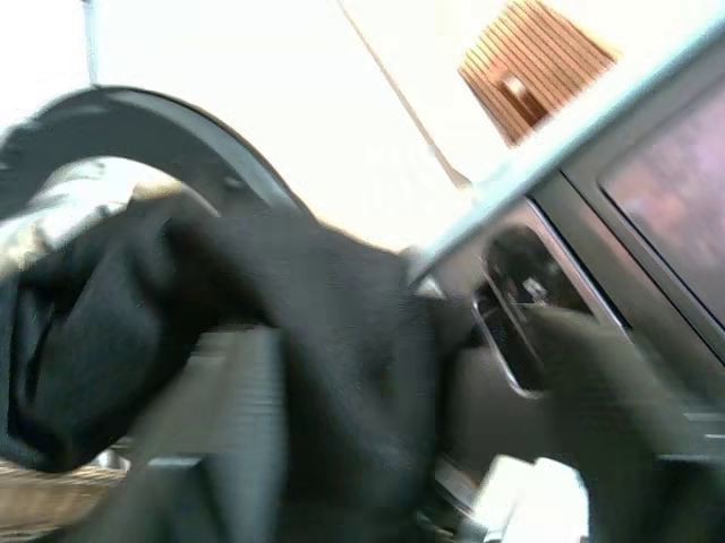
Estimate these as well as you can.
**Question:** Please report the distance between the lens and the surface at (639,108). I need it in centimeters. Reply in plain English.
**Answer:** The estimated depth of the surface at (639,108) from the camera is 31.0 centimetres.

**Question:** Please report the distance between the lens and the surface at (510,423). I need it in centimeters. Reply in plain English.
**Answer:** The estimated depth of the surface at (510,423) from the camera is 32.8 centimetres.

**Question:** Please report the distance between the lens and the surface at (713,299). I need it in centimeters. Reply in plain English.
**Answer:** The estimated depth of the surface at (713,299) from the camera is 26.2 centimetres.

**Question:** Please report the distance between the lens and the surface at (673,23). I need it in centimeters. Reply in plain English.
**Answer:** The estimated depth of the surface at (673,23) from the camera is 29.1 centimetres.

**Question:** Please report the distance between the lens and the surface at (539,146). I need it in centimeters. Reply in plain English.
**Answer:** The estimated depth of the surface at (539,146) from the camera is 33.6 centimetres.

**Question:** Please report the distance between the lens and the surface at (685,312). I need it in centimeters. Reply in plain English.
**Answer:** The estimated depth of the surface at (685,312) from the camera is 27.0 centimetres.

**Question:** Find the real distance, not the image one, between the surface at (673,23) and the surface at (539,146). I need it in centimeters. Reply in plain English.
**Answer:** The 3D distance between the surface at (673,23) and the surface at (539,146) comes to 10.9 centimetres.

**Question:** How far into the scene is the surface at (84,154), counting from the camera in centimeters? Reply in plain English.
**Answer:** The distance between the lens and the surface at (84,154) is 37.7 centimetres.

